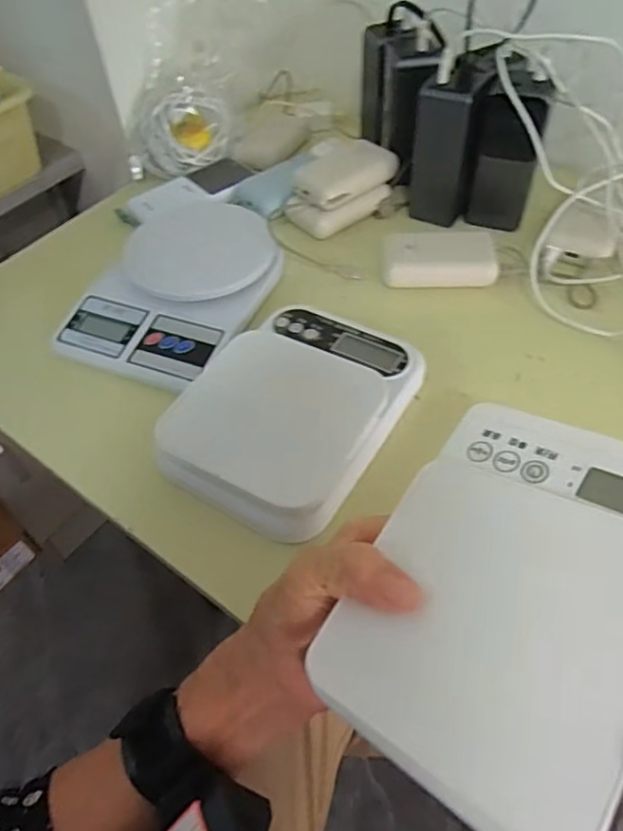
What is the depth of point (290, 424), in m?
0.415
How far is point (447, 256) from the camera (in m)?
0.521
